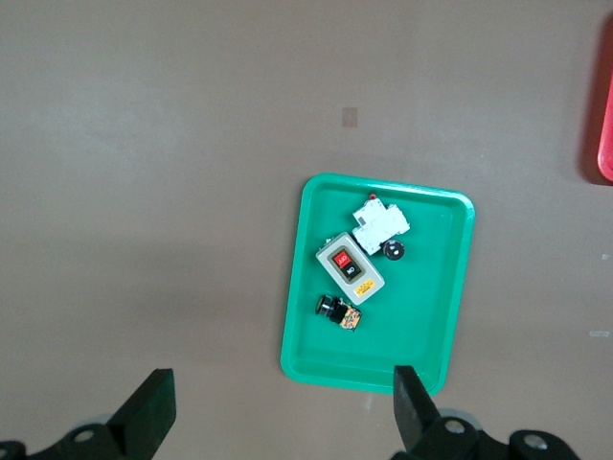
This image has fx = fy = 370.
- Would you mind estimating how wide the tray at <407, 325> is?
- My estimate is 263 mm.
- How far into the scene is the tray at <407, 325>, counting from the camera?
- That's 601 mm.
